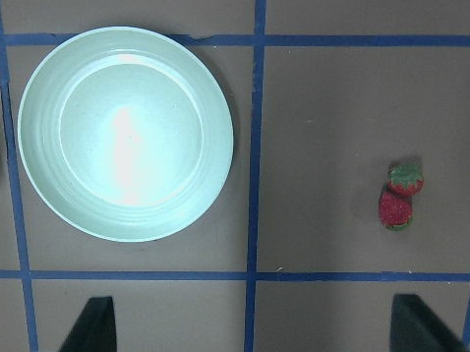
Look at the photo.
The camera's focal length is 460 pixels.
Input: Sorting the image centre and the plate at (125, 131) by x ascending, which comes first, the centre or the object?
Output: the object
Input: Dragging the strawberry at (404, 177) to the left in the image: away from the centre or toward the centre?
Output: toward the centre
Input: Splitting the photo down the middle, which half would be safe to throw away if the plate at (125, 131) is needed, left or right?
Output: right
